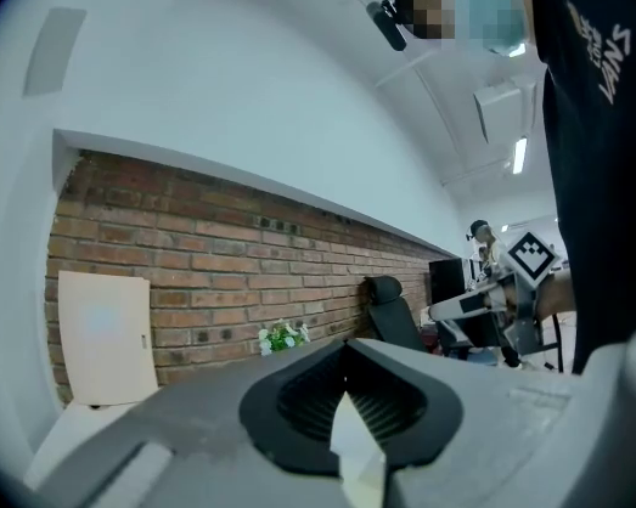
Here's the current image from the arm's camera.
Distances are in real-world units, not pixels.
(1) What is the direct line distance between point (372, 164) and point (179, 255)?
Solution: 3.7 feet
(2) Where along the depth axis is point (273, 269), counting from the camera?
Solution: 2.3 feet
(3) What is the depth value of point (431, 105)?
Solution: 5.0 feet
